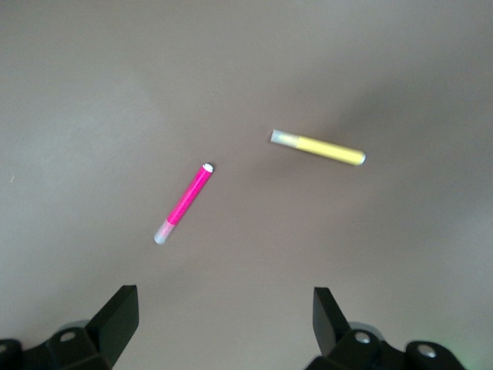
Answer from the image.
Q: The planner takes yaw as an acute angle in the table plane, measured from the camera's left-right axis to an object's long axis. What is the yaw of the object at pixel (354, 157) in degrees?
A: 16°
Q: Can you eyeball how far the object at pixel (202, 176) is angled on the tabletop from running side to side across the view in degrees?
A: 54°
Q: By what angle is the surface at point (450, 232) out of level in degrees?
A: 0°
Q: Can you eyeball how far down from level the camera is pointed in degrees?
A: 73°
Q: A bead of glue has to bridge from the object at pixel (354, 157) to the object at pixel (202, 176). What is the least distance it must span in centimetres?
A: 8.4 cm
